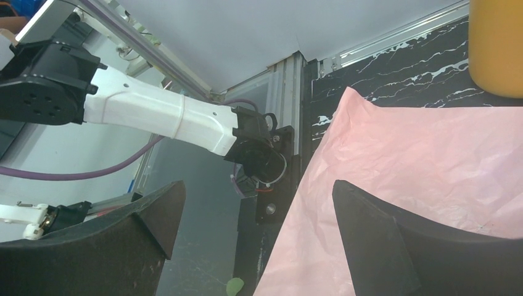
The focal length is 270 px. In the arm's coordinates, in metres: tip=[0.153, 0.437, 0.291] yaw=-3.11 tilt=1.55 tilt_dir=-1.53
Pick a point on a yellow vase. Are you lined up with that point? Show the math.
Yellow vase: pixel (496, 15)
Going straight down, the gripper lands at: (378, 279)
Offset right in the picture ≈ 0.208 m
Offset up in the picture ≈ 0.196 m
Picture right, in the arm's axes = (cos(yaw), sin(yaw)) = (cos(-3.11), sin(-3.11)) = (-1.000, -0.032)
Picture up, in the arm's axes = (-sin(yaw), cos(yaw)) = (0.032, -1.000)
Move = offset right * picture right + offset up * picture up = 0.208 * (-1.000, -0.032) + 0.196 * (0.032, -1.000) = (-0.202, -0.203) m
Goal = tip + move = (0.153, 0.437) + (-0.202, -0.203) = (-0.049, 0.234) m
Distance to move = sqrt((-0.202)^2 + (-0.203)^2) = 0.286 m
Lined up (within 0.02 m)? 0.286 >= 0.02, so no
